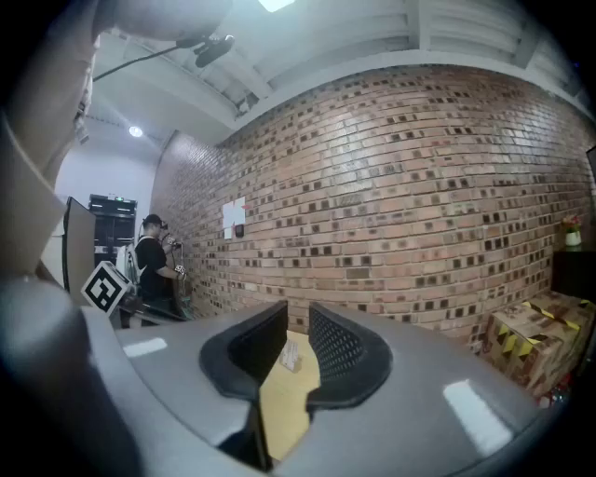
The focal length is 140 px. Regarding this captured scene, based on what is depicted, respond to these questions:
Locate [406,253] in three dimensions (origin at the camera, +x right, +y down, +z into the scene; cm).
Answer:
(48.7, 9.7, 53.5)

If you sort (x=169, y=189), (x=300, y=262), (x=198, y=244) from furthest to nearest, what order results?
(x=169, y=189)
(x=198, y=244)
(x=300, y=262)

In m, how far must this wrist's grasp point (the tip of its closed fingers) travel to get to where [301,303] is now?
0.75

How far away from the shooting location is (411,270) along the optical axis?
1.701ft

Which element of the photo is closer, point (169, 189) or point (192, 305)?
point (192, 305)

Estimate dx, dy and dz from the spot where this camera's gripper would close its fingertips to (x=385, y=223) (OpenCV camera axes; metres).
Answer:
(0.410, -0.096, 0.481)

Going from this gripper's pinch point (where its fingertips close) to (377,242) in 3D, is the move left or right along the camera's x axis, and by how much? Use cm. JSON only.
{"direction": "right", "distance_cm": 37.8}

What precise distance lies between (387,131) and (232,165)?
4.039ft

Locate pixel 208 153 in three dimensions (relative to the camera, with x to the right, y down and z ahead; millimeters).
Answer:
(-1135, -1001, 1460)

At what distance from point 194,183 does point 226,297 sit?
60.19 inches

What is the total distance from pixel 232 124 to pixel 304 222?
1372mm

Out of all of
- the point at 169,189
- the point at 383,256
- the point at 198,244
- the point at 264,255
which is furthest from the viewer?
the point at 169,189

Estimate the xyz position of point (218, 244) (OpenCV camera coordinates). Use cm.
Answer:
(-72.4, 11.1, 117.6)

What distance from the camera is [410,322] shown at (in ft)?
1.61

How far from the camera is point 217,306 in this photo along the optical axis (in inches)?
45.97

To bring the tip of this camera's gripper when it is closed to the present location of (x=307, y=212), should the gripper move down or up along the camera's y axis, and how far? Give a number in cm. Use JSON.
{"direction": "up", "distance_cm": 16.3}

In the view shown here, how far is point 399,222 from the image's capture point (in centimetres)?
55.8

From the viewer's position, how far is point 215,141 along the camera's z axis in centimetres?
131.6

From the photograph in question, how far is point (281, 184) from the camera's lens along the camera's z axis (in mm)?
874

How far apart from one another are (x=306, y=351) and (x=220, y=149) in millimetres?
1914

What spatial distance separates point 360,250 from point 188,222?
6.472 feet

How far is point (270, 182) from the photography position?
0.92m

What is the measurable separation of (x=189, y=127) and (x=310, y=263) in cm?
181.1

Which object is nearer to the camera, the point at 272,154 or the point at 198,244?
the point at 272,154

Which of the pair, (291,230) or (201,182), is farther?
(201,182)

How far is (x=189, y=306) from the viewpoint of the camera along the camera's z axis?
151.6 cm

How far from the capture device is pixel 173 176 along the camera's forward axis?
7.348ft
